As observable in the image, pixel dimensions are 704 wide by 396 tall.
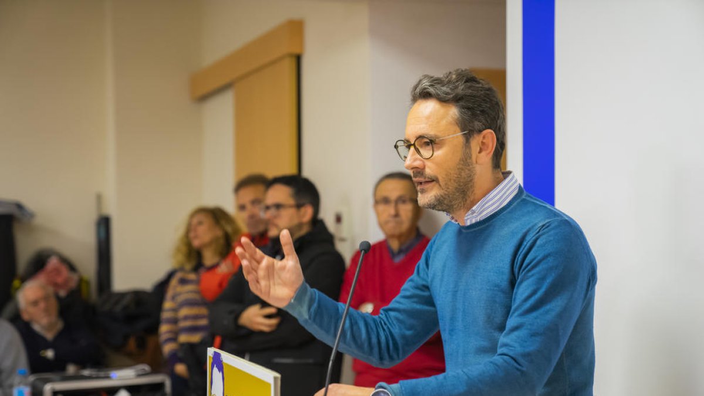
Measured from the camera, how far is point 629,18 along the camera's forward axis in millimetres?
2133

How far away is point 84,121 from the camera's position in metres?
6.61

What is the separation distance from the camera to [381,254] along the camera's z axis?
334cm

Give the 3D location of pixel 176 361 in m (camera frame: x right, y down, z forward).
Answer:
(-0.89, 0.83, 4.16)

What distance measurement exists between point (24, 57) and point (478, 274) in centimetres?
561

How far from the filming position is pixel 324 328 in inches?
71.1

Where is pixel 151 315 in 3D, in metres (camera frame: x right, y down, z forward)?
(-1.35, 0.79, 5.55)

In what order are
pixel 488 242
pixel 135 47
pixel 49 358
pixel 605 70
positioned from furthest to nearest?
pixel 135 47, pixel 49 358, pixel 605 70, pixel 488 242

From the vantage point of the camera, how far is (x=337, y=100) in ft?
13.5

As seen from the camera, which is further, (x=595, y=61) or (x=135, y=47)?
(x=135, y=47)

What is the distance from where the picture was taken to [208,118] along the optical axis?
21.2 feet

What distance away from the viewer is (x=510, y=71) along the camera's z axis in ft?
8.64

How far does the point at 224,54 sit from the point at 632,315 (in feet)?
14.7

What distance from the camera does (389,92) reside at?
380 cm

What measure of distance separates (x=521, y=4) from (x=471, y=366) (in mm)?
1428

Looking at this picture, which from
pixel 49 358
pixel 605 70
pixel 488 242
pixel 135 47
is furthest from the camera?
pixel 135 47

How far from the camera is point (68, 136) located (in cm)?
655

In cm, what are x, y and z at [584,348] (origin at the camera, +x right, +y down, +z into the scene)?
(48, 31, 169)

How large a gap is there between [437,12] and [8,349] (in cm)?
287

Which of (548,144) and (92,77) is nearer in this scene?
(548,144)

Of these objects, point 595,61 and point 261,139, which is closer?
point 595,61

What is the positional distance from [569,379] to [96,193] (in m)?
5.58

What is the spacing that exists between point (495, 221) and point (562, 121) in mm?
740
